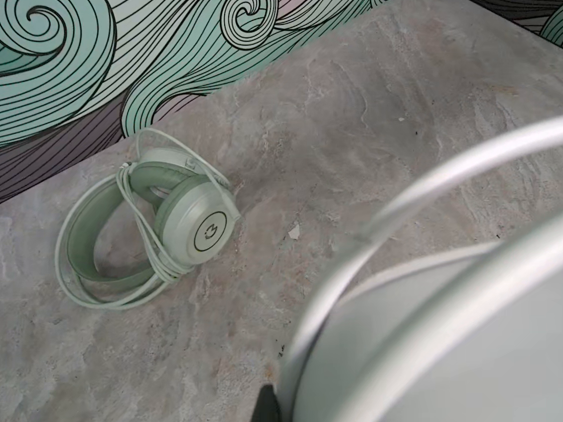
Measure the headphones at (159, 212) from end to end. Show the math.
Real size ≈ 24.3 cm
Opposite edges: (78, 304), (206, 161)
Size in the image = √((206 - 78)² + (304 - 161)²) = 192 px
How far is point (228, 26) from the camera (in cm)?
57.4
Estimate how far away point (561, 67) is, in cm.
55.4
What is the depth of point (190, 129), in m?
0.56
